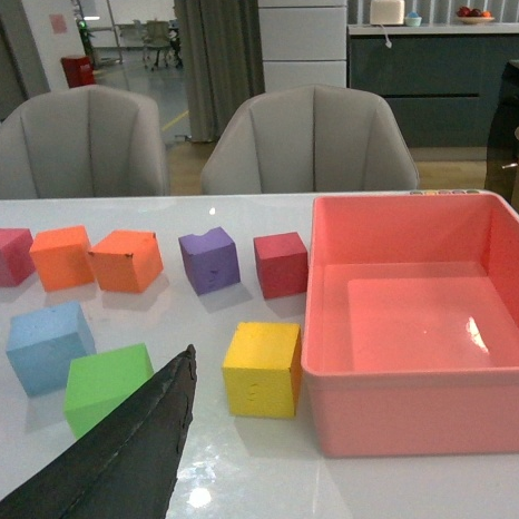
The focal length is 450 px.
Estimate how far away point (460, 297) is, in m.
0.56
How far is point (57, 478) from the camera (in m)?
0.06
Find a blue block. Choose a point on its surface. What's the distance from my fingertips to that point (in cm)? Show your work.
Where the fingertips would meet: pixel (360, 356), depth ≈ 10.0 cm
Blue block: pixel (51, 335), depth ≈ 41.8 cm
Ahead = object depth - fingertip depth = 41.8 - 10.0 = 31.8 cm
Right of the fingertips ≈ -26.9 cm
Down from the fingertips ≈ 5.2 cm
Total distance = √(ahead² + right² + down²) = √(31.8² + (-26.9)² + 5.2²) = 42.0 cm
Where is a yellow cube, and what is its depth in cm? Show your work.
Position in the image: (262, 371)
Edge pixels: (261, 323), (261, 415)
Span in pixels = 415 - 323 = 92 px
Actual span ≈ 8.4 cm
Distance from the camera = focal length · actual span / span in pixels = 450 · 8.4 / 92 = 41.1 cm
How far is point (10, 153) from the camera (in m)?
1.03
